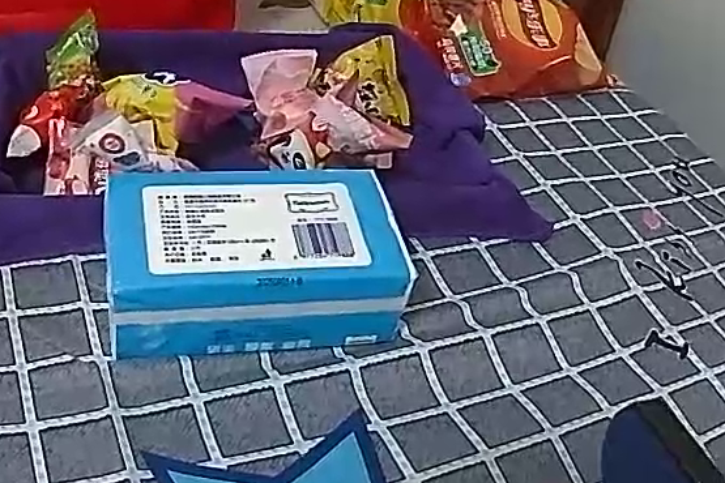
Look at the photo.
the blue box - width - 98 mm
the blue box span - 155 mm
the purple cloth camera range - 505 mm
